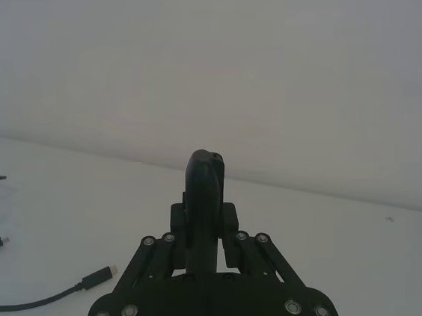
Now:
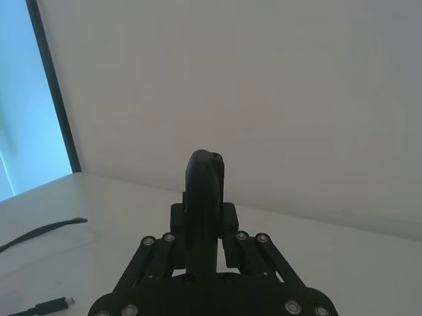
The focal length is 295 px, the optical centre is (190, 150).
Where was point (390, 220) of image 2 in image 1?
[240, 170]
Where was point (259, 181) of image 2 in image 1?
[154, 143]
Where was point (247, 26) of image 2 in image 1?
[151, 17]
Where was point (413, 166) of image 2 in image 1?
[255, 135]
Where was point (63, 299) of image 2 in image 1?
out of view
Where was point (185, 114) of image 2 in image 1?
[92, 83]
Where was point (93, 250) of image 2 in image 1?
[12, 202]
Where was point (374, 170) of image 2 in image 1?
[233, 137]
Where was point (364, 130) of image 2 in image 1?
[229, 109]
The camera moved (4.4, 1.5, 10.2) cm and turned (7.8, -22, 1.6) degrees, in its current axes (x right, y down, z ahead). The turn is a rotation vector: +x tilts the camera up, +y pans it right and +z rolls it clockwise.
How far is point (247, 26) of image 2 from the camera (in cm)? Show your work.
Match in image 1: (151, 17)
Lens distortion: small
With the camera's turn undone = (151, 17) rotated by (-7.8, 22, -1.6) degrees = (262, 60)
Parallax in y = 60 - 26 = 34 px
Pixels from centre = 60 - 150 = -90 px
Depth = (focal length * move down - pixels from centre * move ahead) / parallax = (295 * 1.5 - (-90) * 10.2) / 34 = (442.5 - (-918)) / 34 = 1360.5 / 34 = 40.0 cm
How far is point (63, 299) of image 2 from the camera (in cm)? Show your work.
Match in image 1: out of view, so can't triangulate
Depth ~ 28.1 cm
